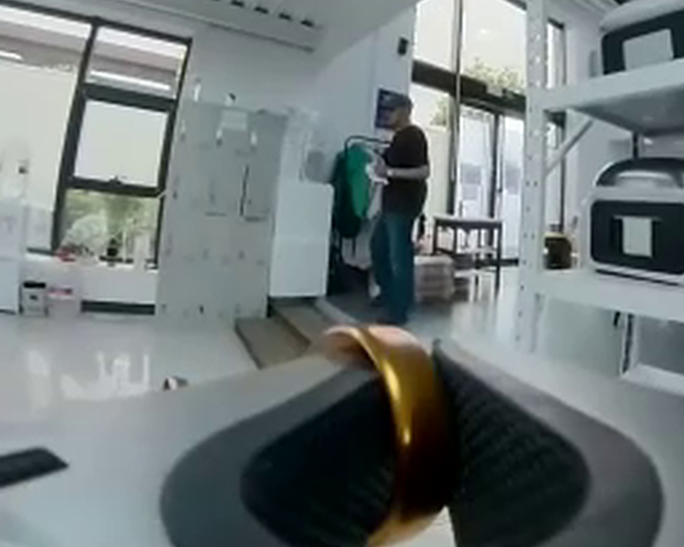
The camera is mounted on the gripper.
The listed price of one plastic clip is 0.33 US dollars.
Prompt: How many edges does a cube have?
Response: Twelve edges

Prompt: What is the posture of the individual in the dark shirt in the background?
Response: The individual is standing upright.

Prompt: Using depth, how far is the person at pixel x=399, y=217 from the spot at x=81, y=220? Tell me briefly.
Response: 8.7 ft

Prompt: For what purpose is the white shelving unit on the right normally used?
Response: It is normally used for storing or displaying items.

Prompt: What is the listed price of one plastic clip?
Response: 0.33 US dollars

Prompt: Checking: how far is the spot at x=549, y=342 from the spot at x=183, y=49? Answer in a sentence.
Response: The distance is about 12.6 ft.

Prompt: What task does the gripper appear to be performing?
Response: Grasping a curved, gold-coloured object

